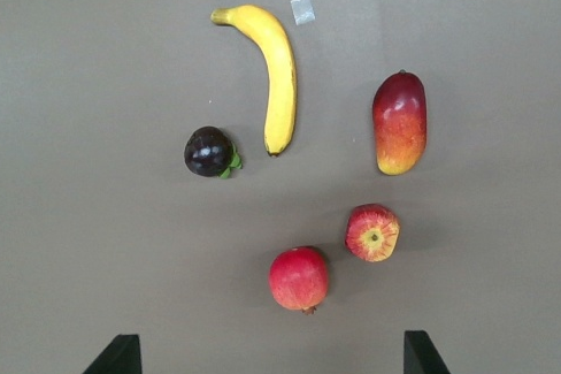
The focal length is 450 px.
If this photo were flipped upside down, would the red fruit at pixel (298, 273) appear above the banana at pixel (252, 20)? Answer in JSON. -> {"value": "yes"}
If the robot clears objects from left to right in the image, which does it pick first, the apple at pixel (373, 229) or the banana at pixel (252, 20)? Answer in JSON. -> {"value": "the banana"}
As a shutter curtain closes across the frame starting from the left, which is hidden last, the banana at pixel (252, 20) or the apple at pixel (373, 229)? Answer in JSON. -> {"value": "the apple"}
